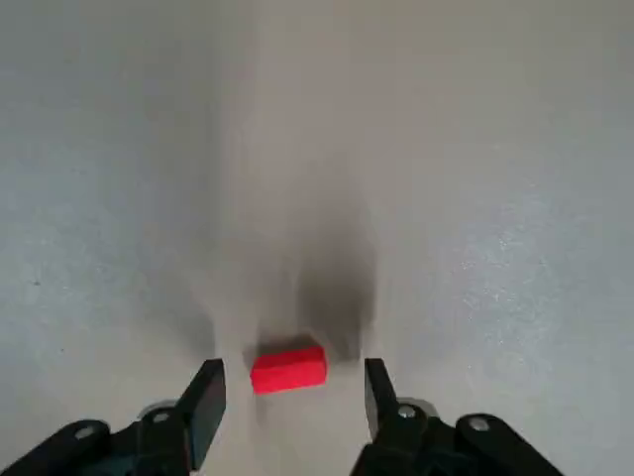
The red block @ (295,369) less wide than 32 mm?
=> yes
